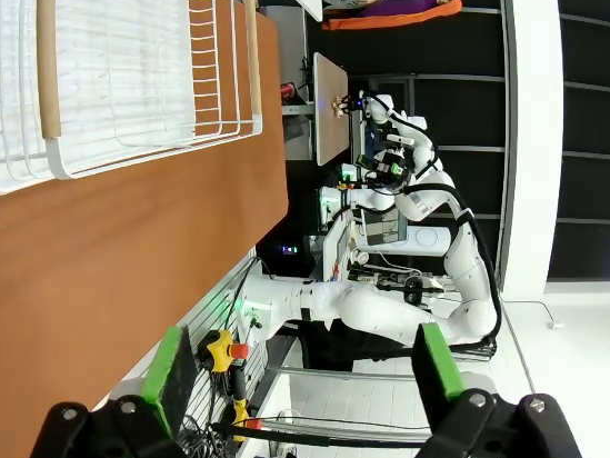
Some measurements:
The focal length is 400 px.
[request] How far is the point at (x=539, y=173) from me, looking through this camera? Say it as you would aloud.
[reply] two hundred ninety centimetres
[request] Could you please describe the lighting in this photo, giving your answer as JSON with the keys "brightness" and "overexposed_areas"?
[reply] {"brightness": "bright", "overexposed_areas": true}
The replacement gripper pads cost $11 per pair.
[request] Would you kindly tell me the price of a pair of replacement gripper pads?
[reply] A pair of replacement gripper pads costs $11.
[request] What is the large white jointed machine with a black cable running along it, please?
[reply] A robot arm
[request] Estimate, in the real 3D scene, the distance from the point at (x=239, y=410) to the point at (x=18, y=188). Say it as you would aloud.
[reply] eighty-five centimetres
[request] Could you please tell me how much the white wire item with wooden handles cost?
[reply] Can't tell from the photo
